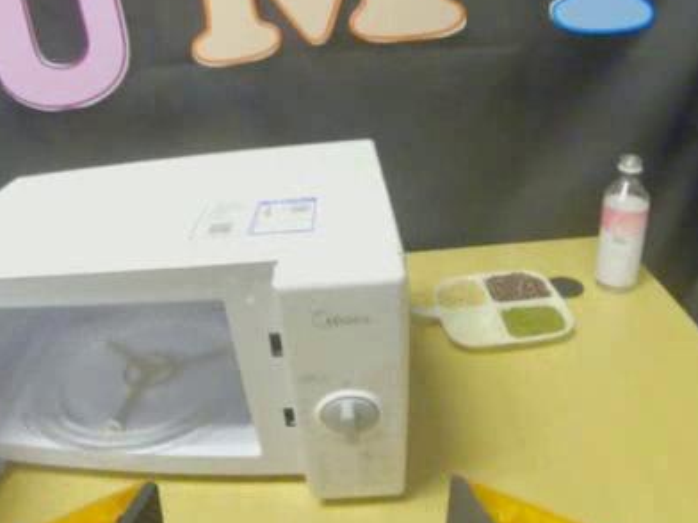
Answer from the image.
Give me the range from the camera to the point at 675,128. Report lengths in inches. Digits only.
28.5
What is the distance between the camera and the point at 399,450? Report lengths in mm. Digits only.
399
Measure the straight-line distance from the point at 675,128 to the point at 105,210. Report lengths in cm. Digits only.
76.8
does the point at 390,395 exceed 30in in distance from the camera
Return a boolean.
false
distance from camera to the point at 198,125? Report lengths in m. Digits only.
0.741
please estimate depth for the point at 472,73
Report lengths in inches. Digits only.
27.5
